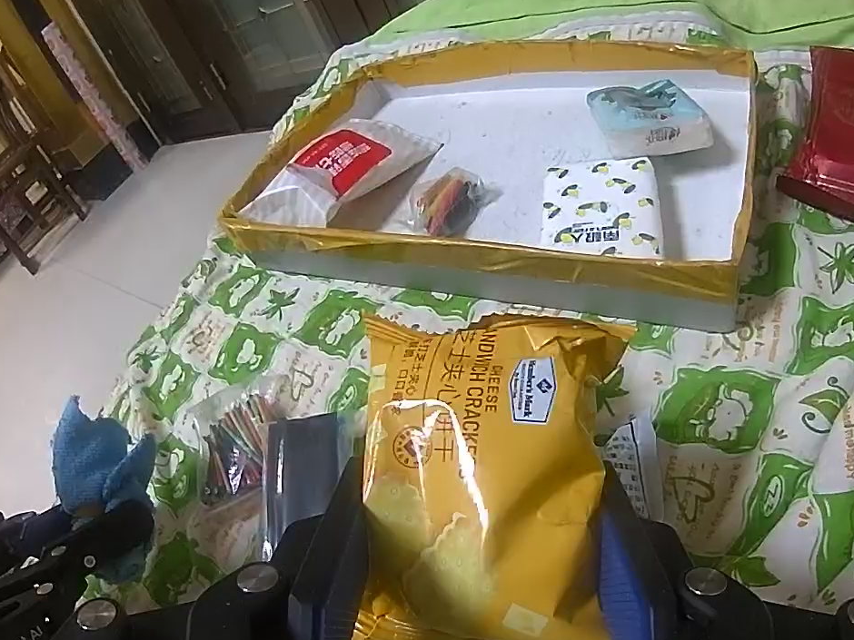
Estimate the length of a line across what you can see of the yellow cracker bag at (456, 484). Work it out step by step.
Physical size ≈ 4.6 cm
Opposite edges: (363, 482), (600, 489)
Size in the image = √((600 − 363)² + (489 − 482)²) = 237 px
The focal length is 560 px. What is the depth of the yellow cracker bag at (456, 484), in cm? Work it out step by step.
Distance from the camera = focal length × physical size ÷ size in the image = 560 × 4.6 ÷ 237 = 10.9 cm
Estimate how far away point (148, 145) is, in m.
2.288
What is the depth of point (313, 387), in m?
0.262
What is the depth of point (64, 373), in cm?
136.1
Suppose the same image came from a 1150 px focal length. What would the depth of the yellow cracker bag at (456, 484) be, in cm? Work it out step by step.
Distance from the camera = focal length × physical size ÷ size in the image = 1150 × 4.6 ÷ 237 = 22.3 cm
